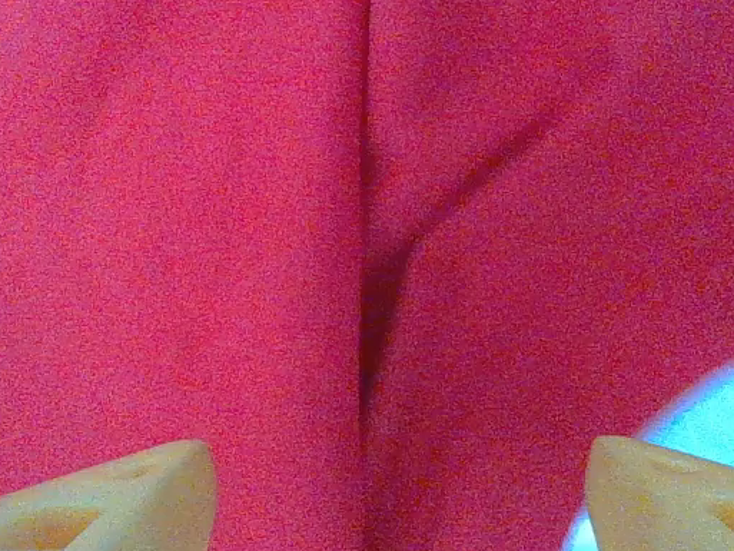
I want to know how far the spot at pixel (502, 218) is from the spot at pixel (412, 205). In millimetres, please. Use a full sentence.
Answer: Measured point to point, the spot at pixel (502, 218) and the spot at pixel (412, 205) are 21 mm apart.
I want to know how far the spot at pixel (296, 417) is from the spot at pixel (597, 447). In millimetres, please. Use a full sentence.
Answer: Measured point to point, the spot at pixel (296, 417) and the spot at pixel (597, 447) are 80 mm apart.
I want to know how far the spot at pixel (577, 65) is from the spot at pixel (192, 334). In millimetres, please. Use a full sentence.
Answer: Measured point to point, the spot at pixel (577, 65) and the spot at pixel (192, 334) are 118 mm apart.
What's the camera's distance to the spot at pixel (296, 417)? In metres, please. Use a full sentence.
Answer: Seen from the camera, the spot at pixel (296, 417) lies at a depth of 0.146 m.
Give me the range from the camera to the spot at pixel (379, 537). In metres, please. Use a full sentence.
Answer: Seen from the camera, the spot at pixel (379, 537) lies at a depth of 0.147 m.
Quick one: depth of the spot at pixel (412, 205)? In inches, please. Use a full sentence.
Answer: The spot at pixel (412, 205) lies at roughly 5.2 in from the camera.
